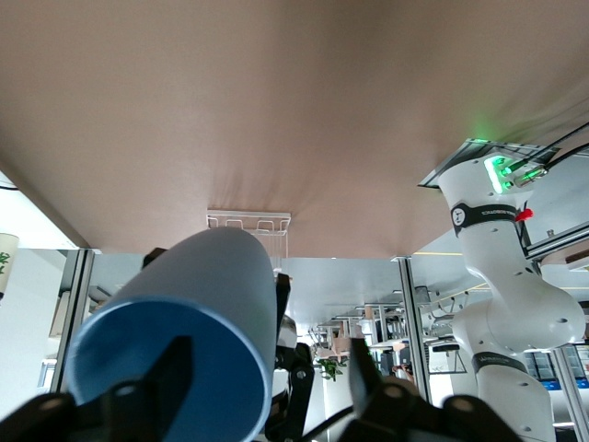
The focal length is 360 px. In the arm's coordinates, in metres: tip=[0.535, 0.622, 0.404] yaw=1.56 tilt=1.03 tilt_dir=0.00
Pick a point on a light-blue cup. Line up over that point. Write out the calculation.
Light-blue cup: at (209, 292)
Where the gripper would land: (273, 352)
Gap right in the image ≈ -0.023 m
Gap up in the image ≈ 0.032 m
Image right, in the arm's axes = (cos(yaw), sin(yaw)) = (cos(1.56), sin(1.56)) = (0.011, 1.000)
Image up, in the arm's axes = (-sin(yaw), cos(yaw)) = (-1.000, 0.011)
Move = gap right × image right + gap up × image up = -0.023 × (0.011, 1.000) + 0.032 × (-1.000, 0.011) = (-0.032, -0.023) m
New position = tip + move = (0.535, 0.622) + (-0.032, -0.023) = (0.503, 0.599) m
Length of the move = √((-0.032)² + (-0.023)²) = 0.039 m
Lined up before moving (within 0.02 m)? 0.039 ≥ 0.02, so no
